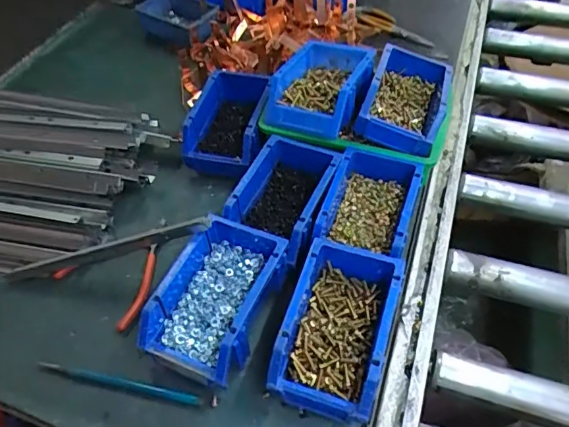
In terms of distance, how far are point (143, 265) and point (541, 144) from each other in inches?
25.82

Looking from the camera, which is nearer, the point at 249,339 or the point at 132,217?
the point at 249,339

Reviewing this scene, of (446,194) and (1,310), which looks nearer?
(1,310)

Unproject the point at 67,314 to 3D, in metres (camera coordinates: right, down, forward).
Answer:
(-0.250, 0.117, 0.553)

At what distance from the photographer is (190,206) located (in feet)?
2.263

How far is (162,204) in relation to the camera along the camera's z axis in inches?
26.32

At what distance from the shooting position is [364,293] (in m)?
0.528

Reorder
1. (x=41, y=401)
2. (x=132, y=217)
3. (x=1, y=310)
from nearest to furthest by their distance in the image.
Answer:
(x=41, y=401), (x=1, y=310), (x=132, y=217)

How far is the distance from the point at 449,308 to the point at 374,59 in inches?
38.26

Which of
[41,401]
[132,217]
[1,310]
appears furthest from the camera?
[132,217]

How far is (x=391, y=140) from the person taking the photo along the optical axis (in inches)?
23.20

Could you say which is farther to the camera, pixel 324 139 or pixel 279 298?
pixel 324 139

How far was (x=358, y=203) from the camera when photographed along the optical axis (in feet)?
1.991

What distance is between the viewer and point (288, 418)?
1.552 feet

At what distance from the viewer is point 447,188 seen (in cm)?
68.6

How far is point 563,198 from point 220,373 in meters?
0.539

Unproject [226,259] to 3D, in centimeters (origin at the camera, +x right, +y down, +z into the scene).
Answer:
(-6.8, 5.4, 55.7)

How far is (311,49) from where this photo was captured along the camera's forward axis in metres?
0.678

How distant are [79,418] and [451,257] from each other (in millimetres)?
472

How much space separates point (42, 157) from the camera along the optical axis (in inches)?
26.31

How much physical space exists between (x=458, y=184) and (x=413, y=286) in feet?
0.642

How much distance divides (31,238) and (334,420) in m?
0.431

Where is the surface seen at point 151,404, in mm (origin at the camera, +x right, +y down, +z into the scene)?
(-135, 194, 487)
